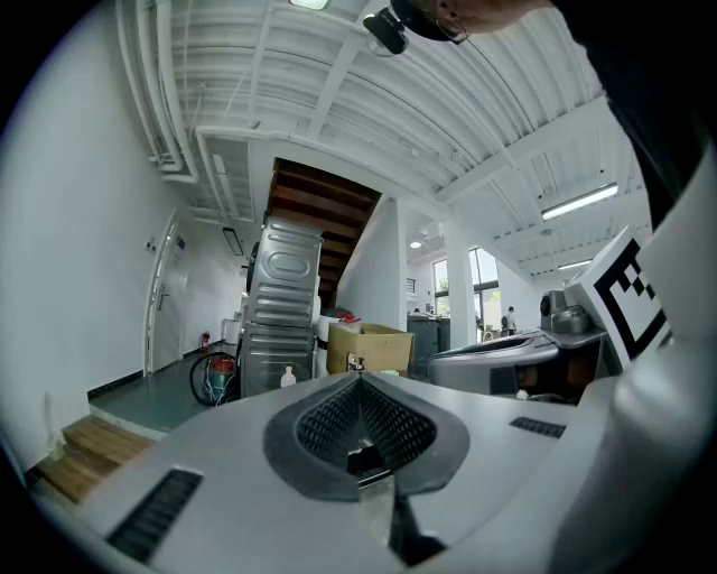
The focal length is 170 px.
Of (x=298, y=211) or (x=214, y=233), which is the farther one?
(x=214, y=233)

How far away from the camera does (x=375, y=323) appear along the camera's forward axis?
1896 mm

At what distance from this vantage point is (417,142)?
4.258ft

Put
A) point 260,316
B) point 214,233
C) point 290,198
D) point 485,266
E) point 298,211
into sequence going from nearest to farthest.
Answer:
point 260,316 → point 290,198 → point 298,211 → point 214,233 → point 485,266

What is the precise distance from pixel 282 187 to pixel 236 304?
4.061 metres

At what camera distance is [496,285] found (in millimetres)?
4976

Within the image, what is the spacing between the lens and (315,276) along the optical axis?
4.289 feet

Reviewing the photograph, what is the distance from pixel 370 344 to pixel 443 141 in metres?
1.987

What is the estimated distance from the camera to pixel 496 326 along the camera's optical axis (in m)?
4.758

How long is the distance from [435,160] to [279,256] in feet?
6.046

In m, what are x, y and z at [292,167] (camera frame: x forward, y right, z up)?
(1.543, -0.711, 1.318)

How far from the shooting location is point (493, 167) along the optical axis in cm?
123.7

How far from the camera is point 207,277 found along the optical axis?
8.828ft

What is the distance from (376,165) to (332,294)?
2.280m

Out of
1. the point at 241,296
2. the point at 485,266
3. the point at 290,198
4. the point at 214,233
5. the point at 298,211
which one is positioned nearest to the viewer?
the point at 290,198

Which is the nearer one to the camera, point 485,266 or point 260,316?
point 260,316

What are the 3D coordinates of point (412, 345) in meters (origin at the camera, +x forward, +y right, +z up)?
(1.326, 0.450, -0.474)

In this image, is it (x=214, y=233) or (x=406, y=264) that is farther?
(x=214, y=233)

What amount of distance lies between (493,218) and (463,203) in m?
0.740

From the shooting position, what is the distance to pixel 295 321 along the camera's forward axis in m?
1.187

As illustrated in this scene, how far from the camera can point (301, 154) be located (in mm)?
1270

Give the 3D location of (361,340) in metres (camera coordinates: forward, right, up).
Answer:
(1.103, 0.019, -0.345)

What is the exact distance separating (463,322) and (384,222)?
1529 millimetres
